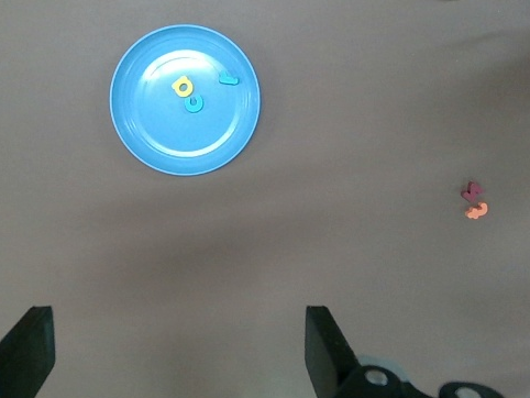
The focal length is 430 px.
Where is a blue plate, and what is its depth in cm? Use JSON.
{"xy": [186, 94], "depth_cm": 57.1}
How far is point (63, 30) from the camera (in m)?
0.56
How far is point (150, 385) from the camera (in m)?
0.65
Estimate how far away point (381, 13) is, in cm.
57.1
